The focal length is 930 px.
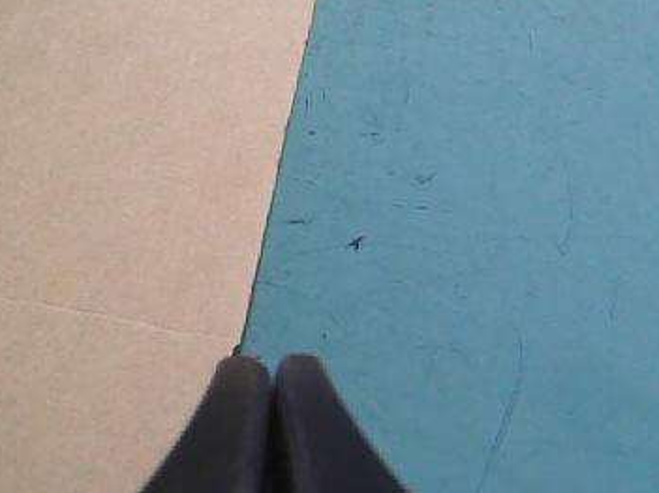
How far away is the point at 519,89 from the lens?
12.54 inches

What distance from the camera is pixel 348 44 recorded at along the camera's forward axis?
1.051ft

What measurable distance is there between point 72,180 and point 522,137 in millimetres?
146

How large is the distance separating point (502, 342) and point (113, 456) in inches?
4.40

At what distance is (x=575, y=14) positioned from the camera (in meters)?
0.34

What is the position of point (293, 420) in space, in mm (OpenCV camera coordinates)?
(-4, 19, 101)

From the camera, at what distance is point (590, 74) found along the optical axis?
0.33m

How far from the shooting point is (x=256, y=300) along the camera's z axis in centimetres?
26.7

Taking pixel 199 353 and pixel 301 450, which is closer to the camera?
pixel 301 450

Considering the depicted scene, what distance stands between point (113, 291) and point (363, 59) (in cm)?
12.0

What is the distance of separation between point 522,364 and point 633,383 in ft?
0.10

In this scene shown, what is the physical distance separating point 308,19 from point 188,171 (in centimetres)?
7.8

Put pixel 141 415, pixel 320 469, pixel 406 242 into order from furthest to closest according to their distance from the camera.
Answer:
pixel 406 242
pixel 141 415
pixel 320 469

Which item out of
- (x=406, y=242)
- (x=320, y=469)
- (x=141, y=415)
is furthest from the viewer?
(x=406, y=242)

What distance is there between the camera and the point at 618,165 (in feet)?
1.01

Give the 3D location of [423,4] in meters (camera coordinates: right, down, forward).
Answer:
(0.034, -0.088, 0.334)

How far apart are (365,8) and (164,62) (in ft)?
0.25

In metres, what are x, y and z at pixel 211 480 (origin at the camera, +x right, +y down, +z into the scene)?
(-0.011, 0.022, 0.088)

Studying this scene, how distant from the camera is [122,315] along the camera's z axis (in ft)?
0.85

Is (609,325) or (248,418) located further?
(609,325)

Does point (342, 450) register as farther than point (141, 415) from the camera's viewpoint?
No

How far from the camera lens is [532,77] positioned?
12.66 inches

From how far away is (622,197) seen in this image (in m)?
0.30
